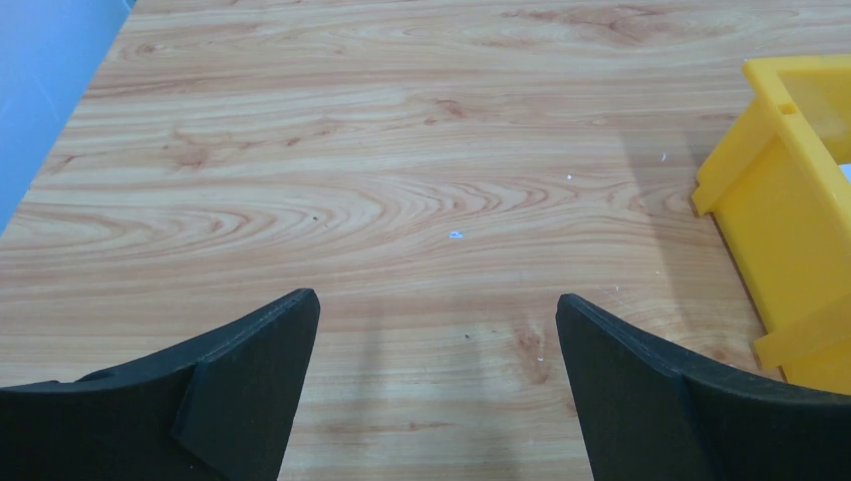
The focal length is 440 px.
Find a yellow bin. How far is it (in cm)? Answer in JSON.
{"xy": [772, 190], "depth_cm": 19.7}
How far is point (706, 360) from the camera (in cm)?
8.7
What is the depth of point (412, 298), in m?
0.235
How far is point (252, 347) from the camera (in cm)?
10.3
